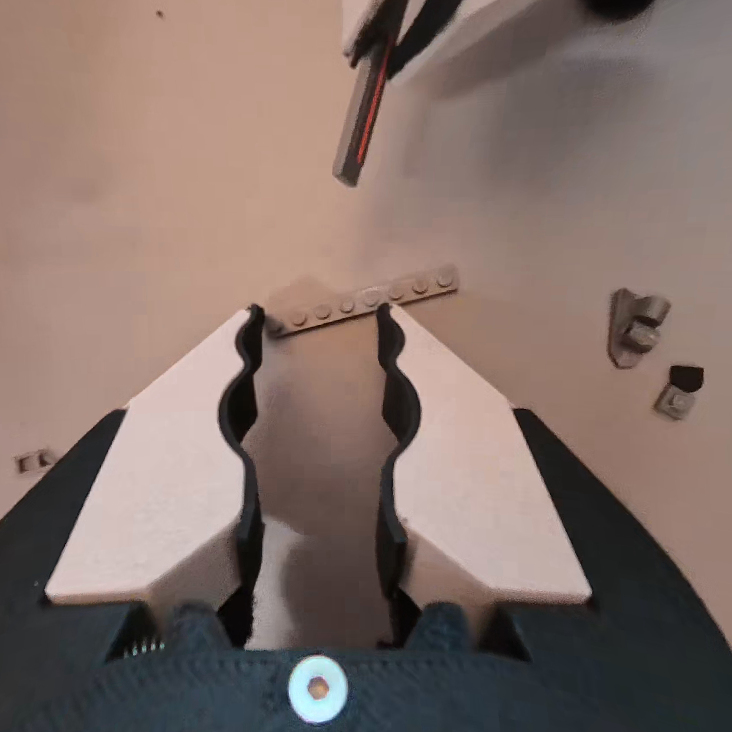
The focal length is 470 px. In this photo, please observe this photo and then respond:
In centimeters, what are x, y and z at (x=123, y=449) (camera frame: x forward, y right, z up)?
(8.0, -4.3, -1.5)

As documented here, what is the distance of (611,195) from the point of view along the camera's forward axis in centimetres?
15.9

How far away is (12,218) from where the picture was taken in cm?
16.0

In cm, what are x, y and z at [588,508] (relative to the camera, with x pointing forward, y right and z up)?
(7.7, 3.4, -2.2)

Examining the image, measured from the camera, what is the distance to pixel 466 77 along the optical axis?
16.1 cm

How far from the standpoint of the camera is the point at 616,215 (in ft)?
0.52

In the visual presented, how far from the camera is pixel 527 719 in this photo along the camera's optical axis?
0.05 m

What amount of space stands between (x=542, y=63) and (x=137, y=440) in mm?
169

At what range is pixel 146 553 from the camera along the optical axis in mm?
64

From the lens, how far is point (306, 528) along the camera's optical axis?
0.15 m

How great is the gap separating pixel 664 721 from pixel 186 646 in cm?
5.2

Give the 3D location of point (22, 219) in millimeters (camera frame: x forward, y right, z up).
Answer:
(160, -126, 53)

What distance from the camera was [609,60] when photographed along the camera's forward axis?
0.16m

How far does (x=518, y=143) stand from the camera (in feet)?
0.53

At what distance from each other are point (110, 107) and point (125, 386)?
10.1 centimetres

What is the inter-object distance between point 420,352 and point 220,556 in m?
0.06
